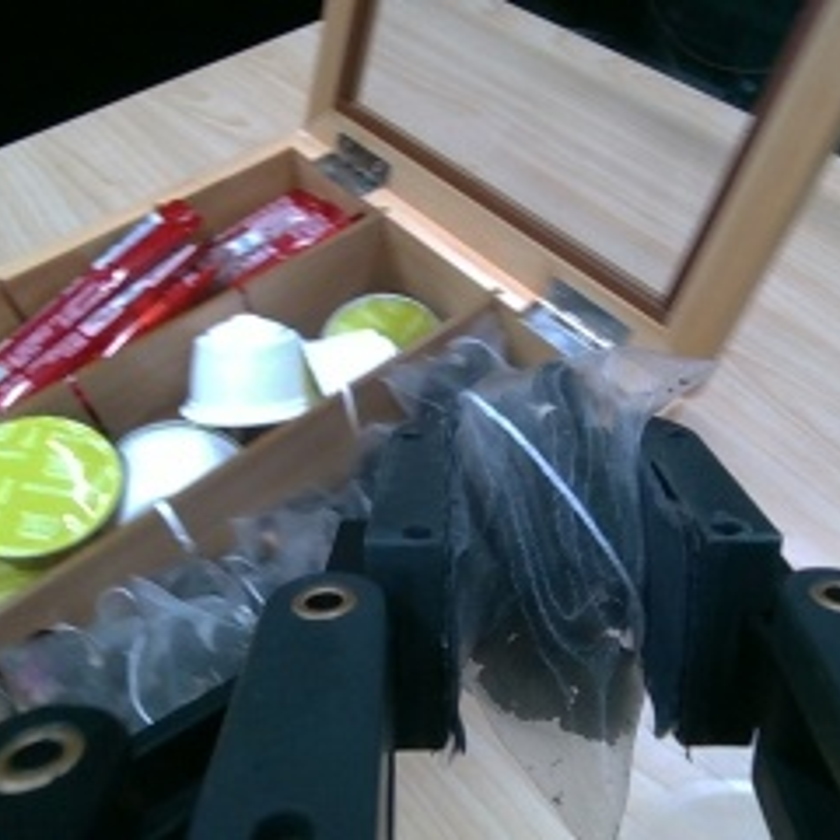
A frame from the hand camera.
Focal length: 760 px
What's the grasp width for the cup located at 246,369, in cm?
Roughly 4.1 centimetres.
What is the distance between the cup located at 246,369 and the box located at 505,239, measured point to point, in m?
approx 0.107 metres
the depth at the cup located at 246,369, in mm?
Approximately 271 millimetres.
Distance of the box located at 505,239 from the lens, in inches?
I'd say 11.4 inches.
